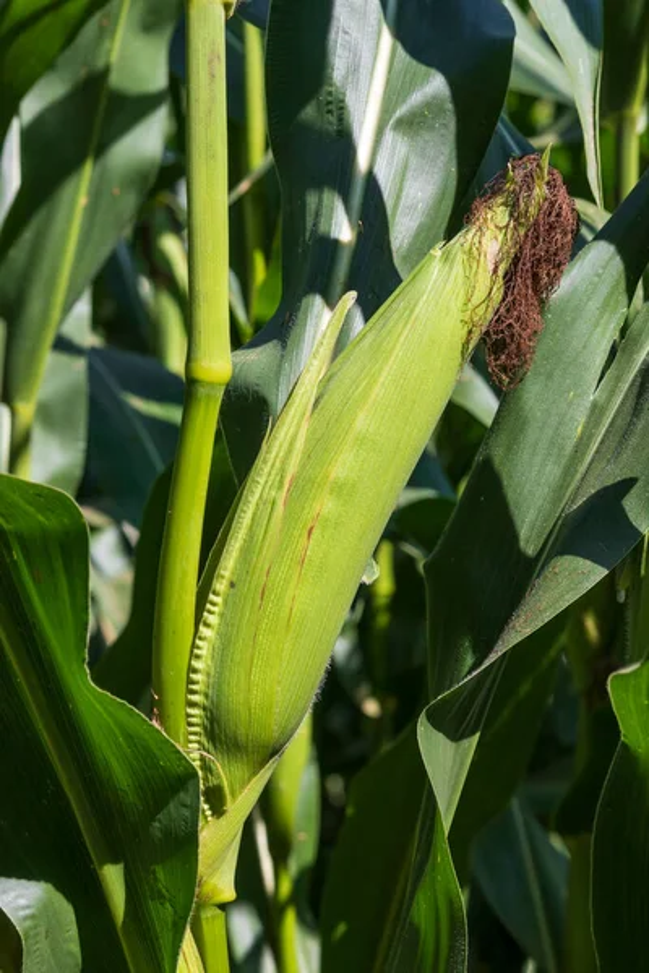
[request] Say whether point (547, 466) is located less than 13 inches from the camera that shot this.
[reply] No
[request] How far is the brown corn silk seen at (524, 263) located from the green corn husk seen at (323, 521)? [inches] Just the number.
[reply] 4.9
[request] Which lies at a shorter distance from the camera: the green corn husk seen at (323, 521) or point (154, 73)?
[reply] green corn husk seen at (323, 521)
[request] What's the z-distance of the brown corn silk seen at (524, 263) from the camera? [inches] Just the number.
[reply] 27.2
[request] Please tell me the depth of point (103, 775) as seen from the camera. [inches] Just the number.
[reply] 26.0
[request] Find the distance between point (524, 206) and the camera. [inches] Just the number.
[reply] 27.1
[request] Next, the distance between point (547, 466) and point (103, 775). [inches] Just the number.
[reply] 7.8
